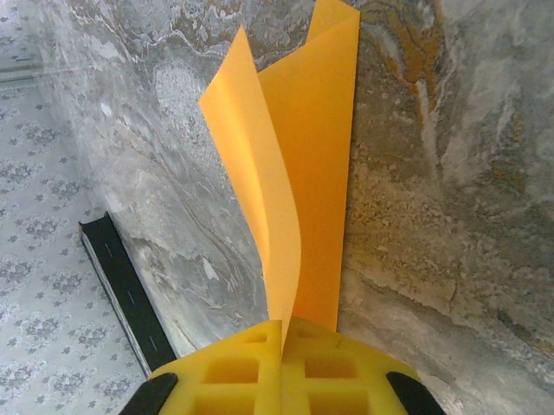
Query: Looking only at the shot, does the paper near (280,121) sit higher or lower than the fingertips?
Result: In the shot, the paper near (280,121) appears higher than the fingertips.
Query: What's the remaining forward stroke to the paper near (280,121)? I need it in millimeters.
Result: Roughly 36 millimeters ahead of the tips.
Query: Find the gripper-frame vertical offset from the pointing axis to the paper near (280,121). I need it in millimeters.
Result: It's 52 millimeters up.
